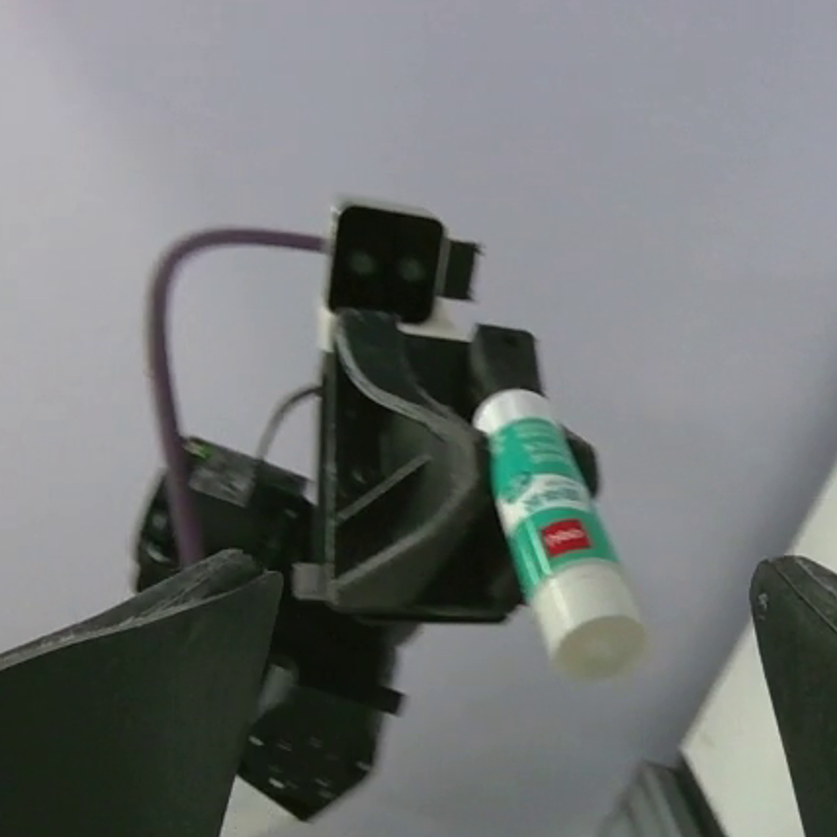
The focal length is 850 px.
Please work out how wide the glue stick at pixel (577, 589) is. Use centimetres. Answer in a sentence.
Width-wise, the glue stick at pixel (577, 589) comes in at 1.9 cm.
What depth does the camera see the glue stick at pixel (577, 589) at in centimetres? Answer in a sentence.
From the lens, the glue stick at pixel (577, 589) is about 15.5 cm away.
